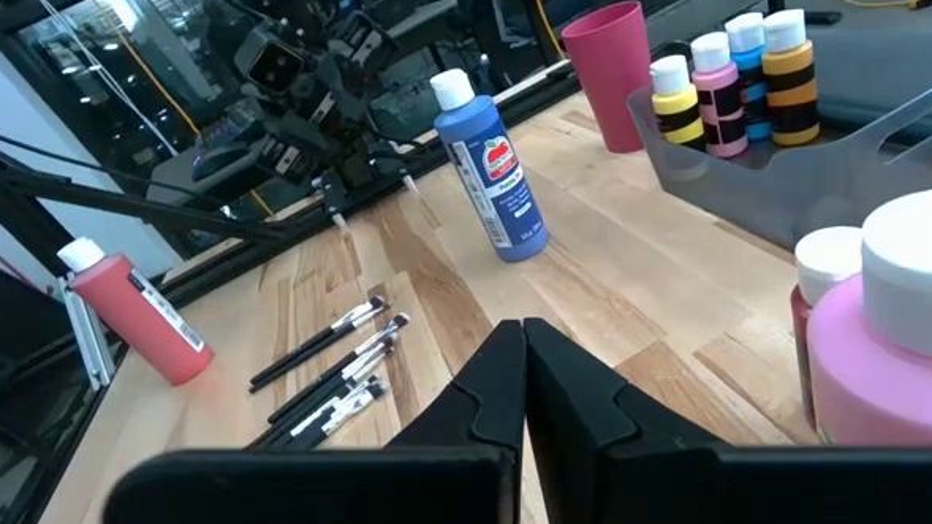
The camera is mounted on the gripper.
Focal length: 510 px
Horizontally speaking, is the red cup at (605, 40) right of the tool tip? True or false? true
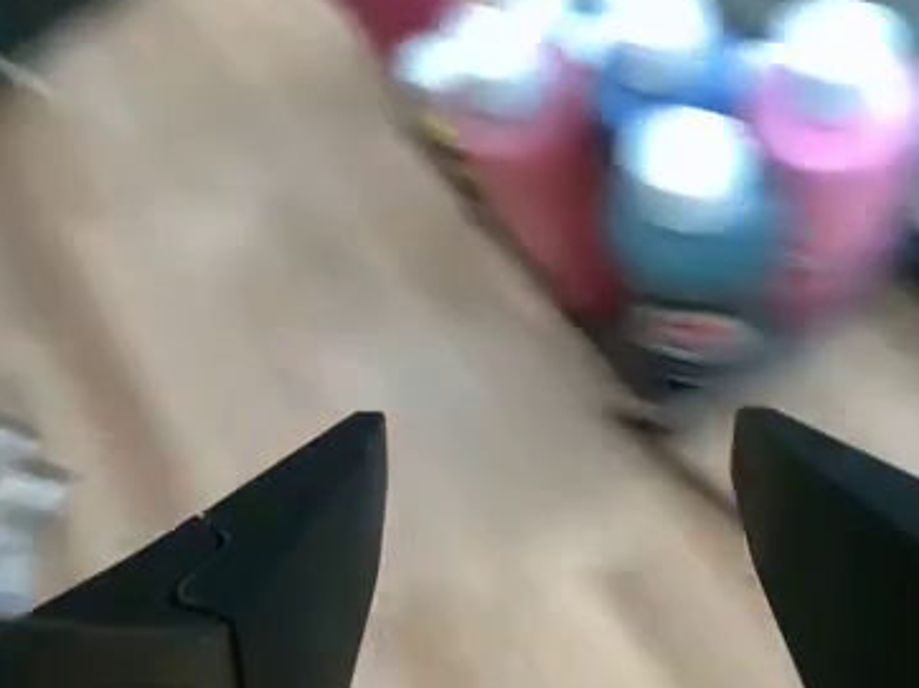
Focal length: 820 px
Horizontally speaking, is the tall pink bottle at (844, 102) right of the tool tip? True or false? true
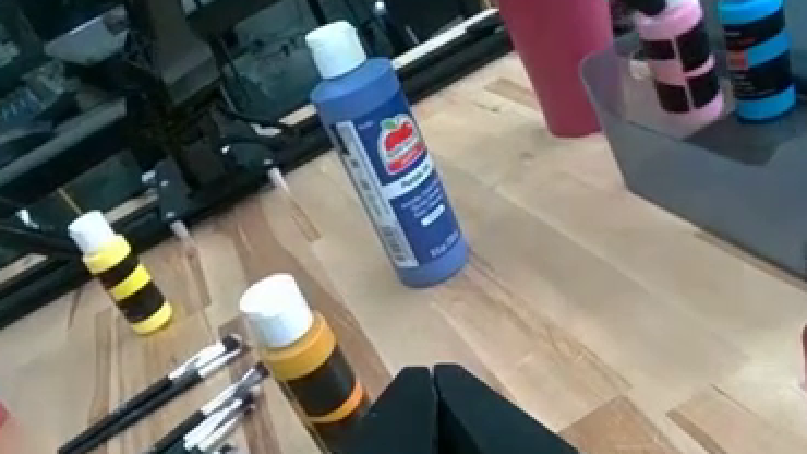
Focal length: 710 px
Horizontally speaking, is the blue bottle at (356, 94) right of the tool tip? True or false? false
